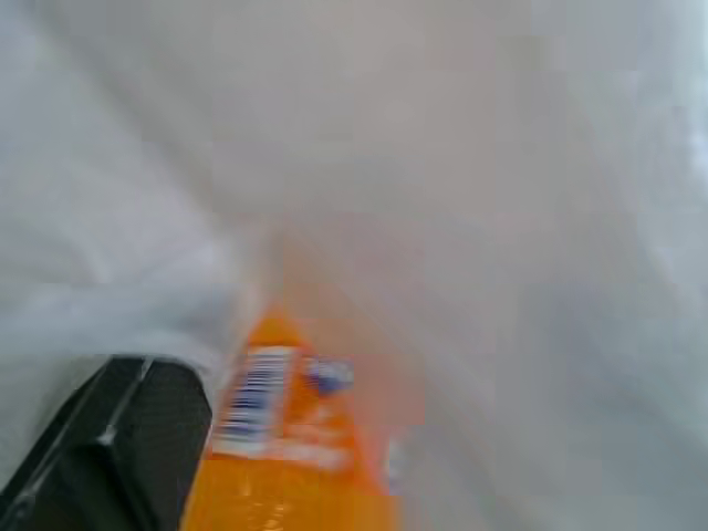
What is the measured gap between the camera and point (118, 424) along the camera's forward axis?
0.206ft

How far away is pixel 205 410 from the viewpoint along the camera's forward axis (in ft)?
0.28

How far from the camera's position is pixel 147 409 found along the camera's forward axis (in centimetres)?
6.8

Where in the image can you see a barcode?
(260, 404)
